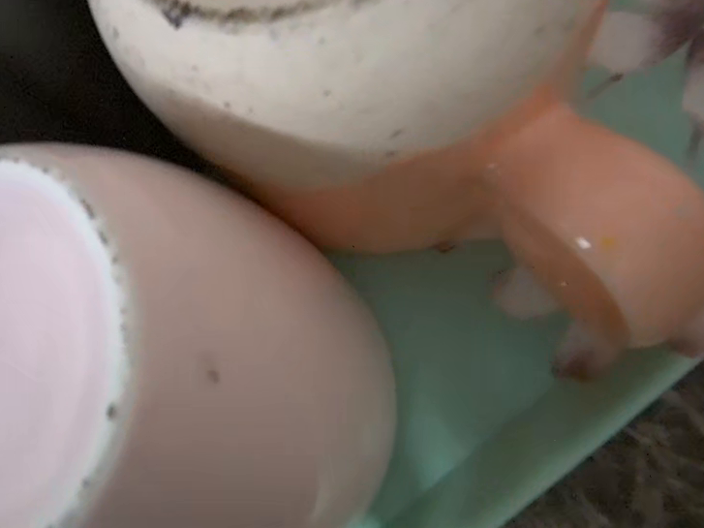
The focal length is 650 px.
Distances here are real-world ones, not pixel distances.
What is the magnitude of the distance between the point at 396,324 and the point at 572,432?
0.04m

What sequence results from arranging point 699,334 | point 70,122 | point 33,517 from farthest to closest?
point 699,334 → point 70,122 → point 33,517

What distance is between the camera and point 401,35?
88 millimetres

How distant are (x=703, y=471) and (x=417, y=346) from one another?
0.183 ft

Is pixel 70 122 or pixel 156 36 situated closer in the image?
pixel 156 36

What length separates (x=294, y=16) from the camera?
0.281 feet

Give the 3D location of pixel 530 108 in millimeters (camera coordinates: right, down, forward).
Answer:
(25, -22, 111)

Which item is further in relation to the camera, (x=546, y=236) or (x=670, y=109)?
(x=670, y=109)

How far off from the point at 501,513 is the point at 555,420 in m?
0.02

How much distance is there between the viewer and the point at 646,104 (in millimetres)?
171

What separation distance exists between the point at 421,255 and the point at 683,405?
2.23 inches

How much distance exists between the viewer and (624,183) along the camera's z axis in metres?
0.12

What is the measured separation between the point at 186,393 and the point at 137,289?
0.01 m

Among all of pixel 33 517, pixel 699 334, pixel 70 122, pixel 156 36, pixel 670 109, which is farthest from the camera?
pixel 670 109

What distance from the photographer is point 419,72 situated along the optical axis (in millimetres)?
92

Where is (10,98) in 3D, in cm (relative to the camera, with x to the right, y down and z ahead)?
(-5.7, -2.6, 9.8)

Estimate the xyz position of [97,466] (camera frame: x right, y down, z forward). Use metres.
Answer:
(-0.028, 0.021, 0.068)

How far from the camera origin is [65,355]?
72mm

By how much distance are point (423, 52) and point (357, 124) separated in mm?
13

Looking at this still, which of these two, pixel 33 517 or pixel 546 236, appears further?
pixel 546 236

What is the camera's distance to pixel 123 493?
7.1cm

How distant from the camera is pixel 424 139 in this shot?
4.11 inches

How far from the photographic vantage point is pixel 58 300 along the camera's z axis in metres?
0.07
